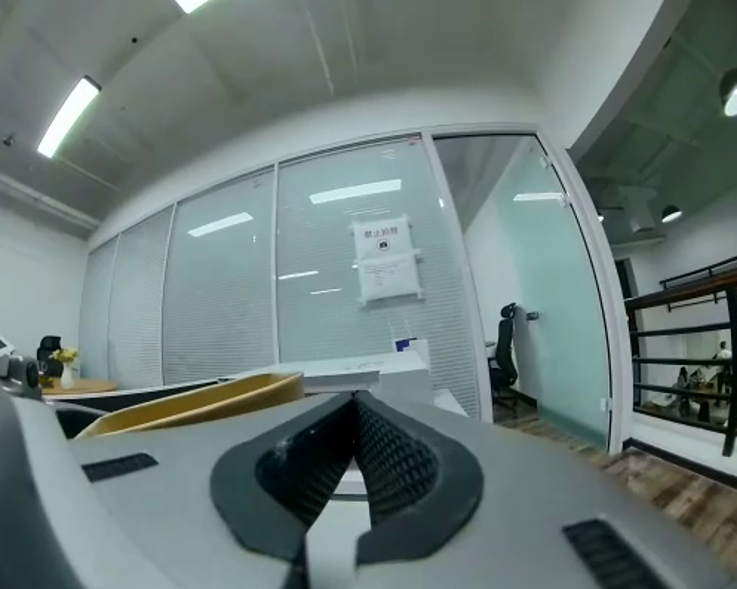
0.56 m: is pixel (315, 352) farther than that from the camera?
yes
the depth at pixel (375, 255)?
1.22 m from the camera.
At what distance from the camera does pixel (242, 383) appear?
That's 0.20 m.
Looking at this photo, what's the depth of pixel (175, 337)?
1.33 m from the camera.
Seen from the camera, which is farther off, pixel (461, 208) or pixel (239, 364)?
Pixel (461, 208) is further away.
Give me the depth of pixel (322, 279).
I'd say 1.25 m.
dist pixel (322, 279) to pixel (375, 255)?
Roughly 0.33 m in a straight line.
